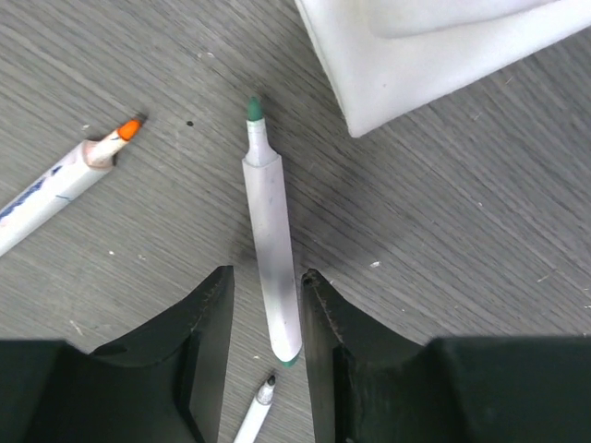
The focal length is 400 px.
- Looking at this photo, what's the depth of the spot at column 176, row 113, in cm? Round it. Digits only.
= 12
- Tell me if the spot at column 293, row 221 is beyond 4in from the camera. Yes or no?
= yes
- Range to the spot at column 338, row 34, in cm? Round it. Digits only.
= 10
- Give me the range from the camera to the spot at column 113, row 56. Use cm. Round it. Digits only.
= 12
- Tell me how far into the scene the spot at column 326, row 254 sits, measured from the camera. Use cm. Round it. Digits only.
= 15
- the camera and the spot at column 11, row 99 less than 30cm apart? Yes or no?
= yes
